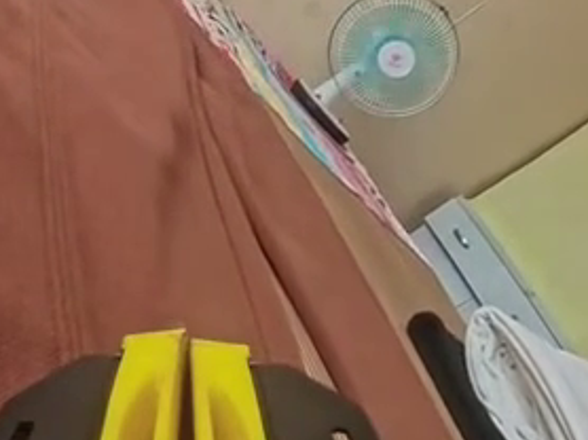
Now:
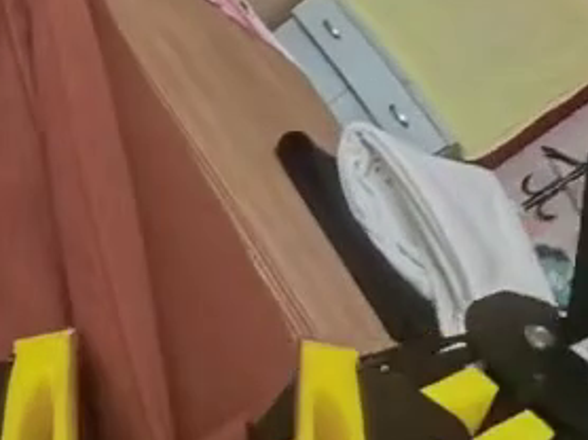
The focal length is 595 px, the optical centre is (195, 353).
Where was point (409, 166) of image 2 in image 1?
[532, 349]
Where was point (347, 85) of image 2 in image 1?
[473, 294]
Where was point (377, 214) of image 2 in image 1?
[500, 398]
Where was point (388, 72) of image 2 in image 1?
[512, 283]
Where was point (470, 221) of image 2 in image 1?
out of view
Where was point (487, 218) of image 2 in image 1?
out of view
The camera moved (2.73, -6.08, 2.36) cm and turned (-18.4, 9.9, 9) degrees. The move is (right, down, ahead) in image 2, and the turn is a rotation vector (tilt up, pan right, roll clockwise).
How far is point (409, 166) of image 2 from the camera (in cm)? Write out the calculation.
Same point in image 1: (532, 349)
Lens distortion: too large to triangulate
Estimated depth ≈ 78.0 cm
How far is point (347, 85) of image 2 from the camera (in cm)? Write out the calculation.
Same point in image 1: (473, 294)
Lens distortion: too large to triangulate
Estimated depth ≈ 271.3 cm
